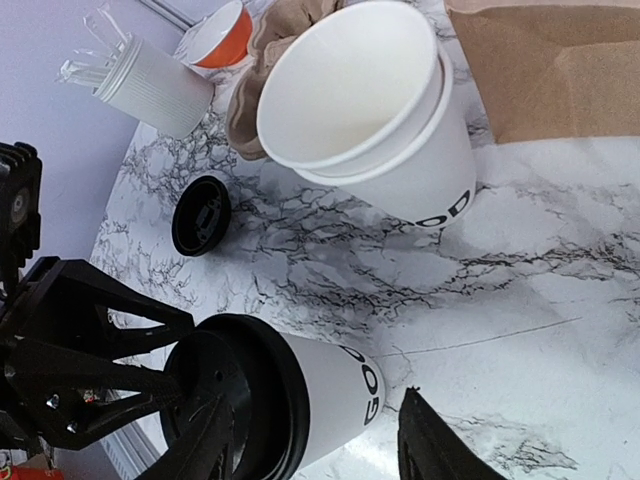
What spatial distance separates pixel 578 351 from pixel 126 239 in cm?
59.6

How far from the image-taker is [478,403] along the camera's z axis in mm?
170

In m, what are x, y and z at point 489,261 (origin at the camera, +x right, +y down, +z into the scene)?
(0.108, 0.015, 0.191)

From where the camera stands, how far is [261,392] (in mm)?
117

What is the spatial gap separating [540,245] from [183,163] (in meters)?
0.44

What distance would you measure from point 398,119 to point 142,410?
16.4 cm

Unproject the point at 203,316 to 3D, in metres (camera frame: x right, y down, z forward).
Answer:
(-0.112, 0.082, 0.339)

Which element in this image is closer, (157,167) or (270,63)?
(270,63)

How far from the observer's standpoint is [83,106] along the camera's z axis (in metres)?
0.60

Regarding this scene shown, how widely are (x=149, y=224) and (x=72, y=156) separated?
335 millimetres

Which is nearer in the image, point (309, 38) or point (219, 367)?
point (219, 367)

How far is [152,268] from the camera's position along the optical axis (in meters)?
0.44

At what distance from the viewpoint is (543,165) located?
18.3 cm

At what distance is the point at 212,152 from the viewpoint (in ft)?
1.37

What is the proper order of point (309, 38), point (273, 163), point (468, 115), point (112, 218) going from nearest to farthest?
1. point (309, 38)
2. point (468, 115)
3. point (273, 163)
4. point (112, 218)

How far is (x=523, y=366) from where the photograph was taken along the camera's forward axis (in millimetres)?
162

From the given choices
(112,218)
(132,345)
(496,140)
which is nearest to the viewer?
(132,345)

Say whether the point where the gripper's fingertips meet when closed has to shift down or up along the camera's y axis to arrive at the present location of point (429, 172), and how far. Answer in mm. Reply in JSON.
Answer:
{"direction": "up", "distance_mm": 79}

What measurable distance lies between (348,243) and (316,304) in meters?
0.05

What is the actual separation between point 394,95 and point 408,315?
0.443 feet

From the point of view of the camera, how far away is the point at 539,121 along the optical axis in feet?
0.57

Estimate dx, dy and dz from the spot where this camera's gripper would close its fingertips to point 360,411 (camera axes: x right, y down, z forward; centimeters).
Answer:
(2.5, 4.2, 7.5)

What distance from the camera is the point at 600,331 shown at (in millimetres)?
139

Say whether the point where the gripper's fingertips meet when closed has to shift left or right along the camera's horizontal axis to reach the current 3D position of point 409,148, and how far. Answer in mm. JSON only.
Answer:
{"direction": "right", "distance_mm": 34}

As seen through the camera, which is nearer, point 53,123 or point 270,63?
point 270,63

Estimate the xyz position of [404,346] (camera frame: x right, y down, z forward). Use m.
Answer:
(0.060, 0.070, 0.210)

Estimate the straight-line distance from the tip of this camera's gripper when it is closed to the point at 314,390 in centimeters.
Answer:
3.9
